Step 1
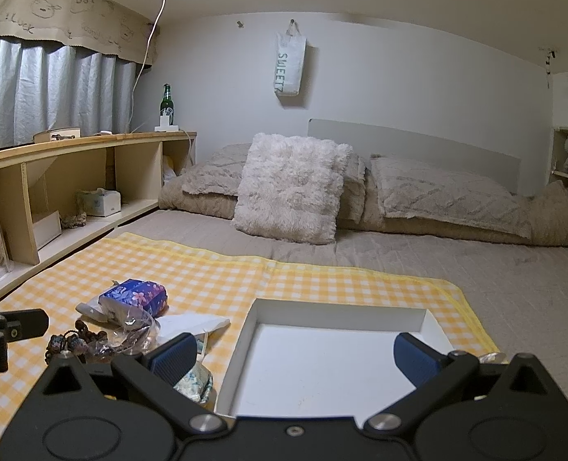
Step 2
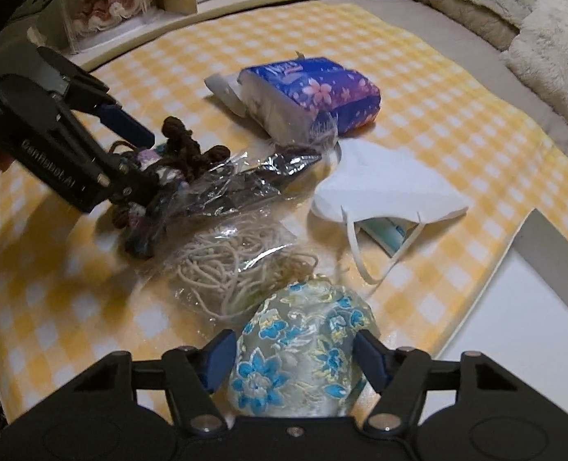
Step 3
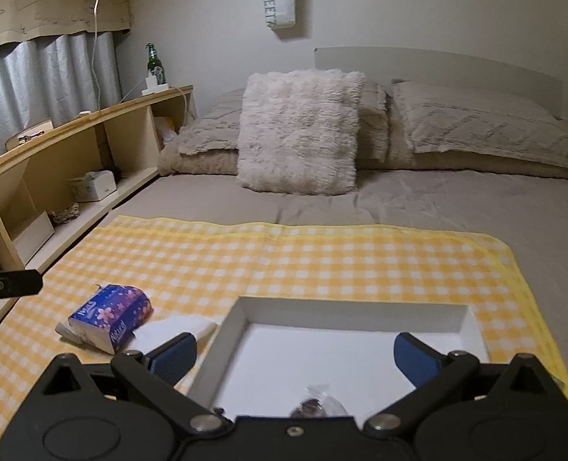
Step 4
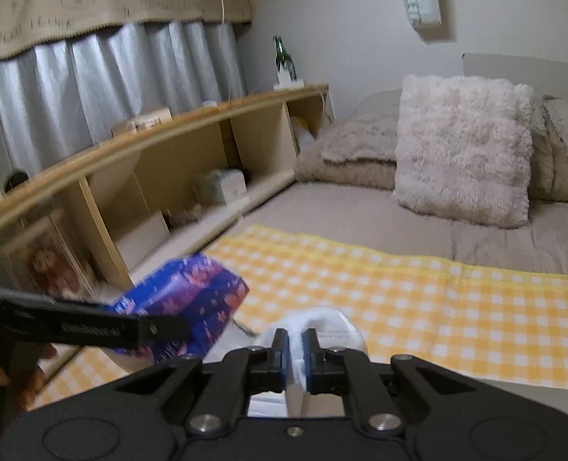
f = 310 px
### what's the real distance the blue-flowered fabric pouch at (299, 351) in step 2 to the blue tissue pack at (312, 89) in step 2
19.4 cm

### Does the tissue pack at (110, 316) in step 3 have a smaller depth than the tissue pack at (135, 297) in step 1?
Yes

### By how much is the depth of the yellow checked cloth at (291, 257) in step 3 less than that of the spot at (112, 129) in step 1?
67.5 cm

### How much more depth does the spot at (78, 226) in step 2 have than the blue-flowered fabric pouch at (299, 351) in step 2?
9.4 cm

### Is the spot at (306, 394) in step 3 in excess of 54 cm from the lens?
No

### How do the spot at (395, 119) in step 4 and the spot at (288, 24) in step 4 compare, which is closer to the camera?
The spot at (395, 119) in step 4

